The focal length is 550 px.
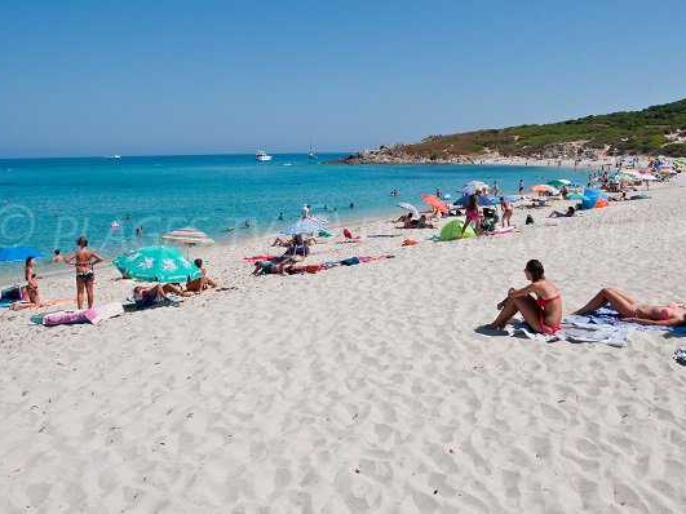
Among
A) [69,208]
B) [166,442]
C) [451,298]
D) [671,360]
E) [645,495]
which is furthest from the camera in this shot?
[69,208]

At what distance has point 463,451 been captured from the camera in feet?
14.1

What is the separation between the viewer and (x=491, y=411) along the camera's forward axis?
4.88 metres

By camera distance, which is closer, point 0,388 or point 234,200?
point 0,388

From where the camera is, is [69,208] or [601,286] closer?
[601,286]

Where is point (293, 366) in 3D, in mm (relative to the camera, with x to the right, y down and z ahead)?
(-560, 1248, 6274)

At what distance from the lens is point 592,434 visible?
14.5 feet

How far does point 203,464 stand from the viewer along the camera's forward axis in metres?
4.41

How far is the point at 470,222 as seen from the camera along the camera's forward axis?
17.4 m

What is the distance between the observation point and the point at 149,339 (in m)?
7.69

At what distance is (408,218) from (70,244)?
1506cm

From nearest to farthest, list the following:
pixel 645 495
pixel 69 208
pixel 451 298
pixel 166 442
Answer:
1. pixel 645 495
2. pixel 166 442
3. pixel 451 298
4. pixel 69 208

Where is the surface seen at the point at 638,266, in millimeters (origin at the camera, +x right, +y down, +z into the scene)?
(5469, 179, 10016)

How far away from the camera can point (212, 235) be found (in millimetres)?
25691

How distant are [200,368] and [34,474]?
85.4 inches

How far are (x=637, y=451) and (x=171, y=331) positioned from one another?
613 centimetres

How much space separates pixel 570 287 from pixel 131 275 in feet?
25.6

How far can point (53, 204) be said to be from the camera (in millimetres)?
45333

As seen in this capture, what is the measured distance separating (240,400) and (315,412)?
0.85 m

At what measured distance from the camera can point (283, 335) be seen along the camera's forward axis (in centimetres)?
741

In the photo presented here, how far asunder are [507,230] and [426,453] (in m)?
14.4

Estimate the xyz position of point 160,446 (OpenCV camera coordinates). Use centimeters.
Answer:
(-156, 162, 472)

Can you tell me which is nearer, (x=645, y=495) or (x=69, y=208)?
(x=645, y=495)
